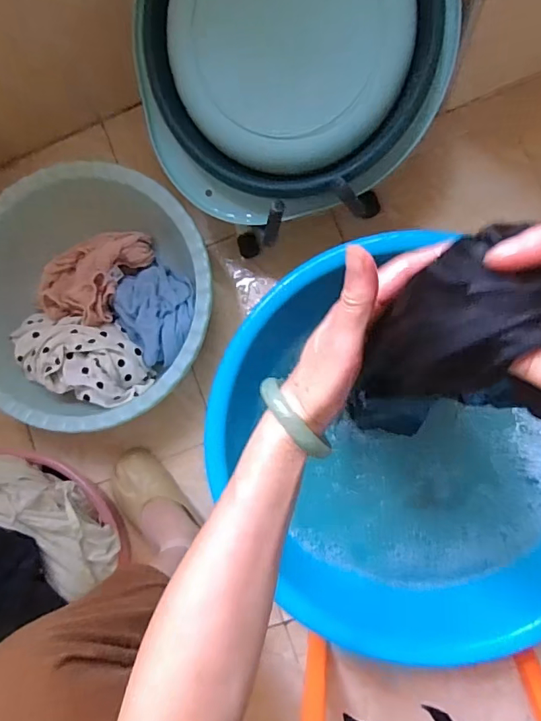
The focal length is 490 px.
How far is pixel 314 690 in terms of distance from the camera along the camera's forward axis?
24.65 inches

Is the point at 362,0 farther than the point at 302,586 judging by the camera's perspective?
No

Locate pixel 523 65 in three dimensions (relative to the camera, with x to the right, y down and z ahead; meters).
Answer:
(0.384, -0.448, 0.763)

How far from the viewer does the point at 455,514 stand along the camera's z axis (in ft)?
2.12

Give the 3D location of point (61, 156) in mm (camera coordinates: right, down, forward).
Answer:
(-363, -352, 852)

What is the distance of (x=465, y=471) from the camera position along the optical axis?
2.110ft

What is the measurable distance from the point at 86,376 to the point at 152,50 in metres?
0.43

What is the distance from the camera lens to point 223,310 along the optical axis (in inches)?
31.39

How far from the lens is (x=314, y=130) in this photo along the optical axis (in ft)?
1.92

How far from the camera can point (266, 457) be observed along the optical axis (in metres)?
0.31

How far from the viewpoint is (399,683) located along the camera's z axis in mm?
703

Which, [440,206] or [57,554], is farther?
[440,206]

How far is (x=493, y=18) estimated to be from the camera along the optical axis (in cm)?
73.6

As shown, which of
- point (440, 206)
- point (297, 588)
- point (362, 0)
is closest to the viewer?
point (362, 0)

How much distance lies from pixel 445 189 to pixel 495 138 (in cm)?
10.1

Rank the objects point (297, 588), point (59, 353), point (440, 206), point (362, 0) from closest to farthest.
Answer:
point (362, 0) → point (297, 588) → point (59, 353) → point (440, 206)

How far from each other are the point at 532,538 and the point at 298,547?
1.003 ft

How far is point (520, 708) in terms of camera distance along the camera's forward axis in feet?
2.18

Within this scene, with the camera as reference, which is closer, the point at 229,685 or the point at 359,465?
the point at 229,685

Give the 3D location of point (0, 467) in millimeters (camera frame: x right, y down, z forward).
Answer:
(-366, 146, 650)

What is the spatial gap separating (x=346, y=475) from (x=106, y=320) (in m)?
0.43

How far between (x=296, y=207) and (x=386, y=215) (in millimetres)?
237

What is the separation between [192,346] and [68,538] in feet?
0.94
